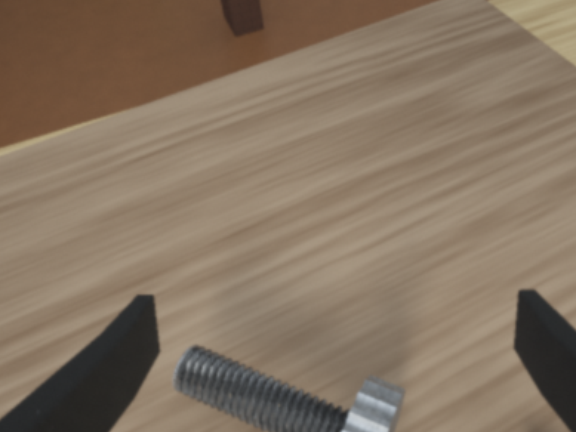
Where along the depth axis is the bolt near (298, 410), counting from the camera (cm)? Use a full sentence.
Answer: In this image, the depth of the bolt near (298, 410) is roughly 20.7 cm.
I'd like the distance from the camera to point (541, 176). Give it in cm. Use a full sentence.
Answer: In this image, the depth of point (541, 176) is roughly 30.0 cm.
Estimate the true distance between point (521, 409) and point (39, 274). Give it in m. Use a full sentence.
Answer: From point (521, 409) to point (39, 274) it is 0.240 m.
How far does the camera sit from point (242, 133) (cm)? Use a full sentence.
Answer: Seen from the camera, point (242, 133) lies at a depth of 34.4 cm.
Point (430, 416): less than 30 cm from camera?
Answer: yes
